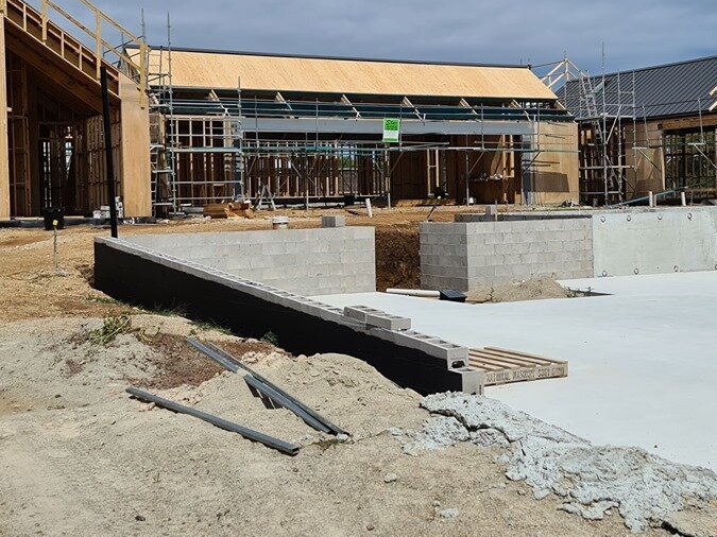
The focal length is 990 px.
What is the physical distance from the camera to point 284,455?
6198mm

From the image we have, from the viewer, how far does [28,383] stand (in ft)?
29.2

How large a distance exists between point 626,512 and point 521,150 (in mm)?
29050

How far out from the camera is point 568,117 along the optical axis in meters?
35.2

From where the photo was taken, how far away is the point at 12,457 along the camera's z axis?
665cm

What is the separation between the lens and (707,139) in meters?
34.6

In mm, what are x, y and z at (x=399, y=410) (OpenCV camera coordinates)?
(289, 958, 6842)

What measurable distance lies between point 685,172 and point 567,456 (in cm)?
3241

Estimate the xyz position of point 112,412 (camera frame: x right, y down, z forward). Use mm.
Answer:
(-1846, 1072, 7679)

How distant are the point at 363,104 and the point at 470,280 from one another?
14966 mm

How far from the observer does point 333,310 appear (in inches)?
388

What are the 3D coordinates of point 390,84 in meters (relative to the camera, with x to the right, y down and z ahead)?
(1.09, -6.24, 33.20)

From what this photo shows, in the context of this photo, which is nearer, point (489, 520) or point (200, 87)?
point (489, 520)

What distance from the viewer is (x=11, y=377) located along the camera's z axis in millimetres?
9114

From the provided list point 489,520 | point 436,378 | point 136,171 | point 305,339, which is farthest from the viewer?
point 136,171

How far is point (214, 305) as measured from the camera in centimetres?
1173

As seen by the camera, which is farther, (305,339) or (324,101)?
(324,101)

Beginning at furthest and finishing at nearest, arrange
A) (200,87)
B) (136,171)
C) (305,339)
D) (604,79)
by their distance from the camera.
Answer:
(604,79) → (200,87) → (136,171) → (305,339)

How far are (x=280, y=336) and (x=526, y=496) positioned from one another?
5703mm

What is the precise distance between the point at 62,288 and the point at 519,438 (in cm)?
999

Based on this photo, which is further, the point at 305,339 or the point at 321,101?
the point at 321,101

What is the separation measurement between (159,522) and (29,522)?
0.70m

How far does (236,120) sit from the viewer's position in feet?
93.0
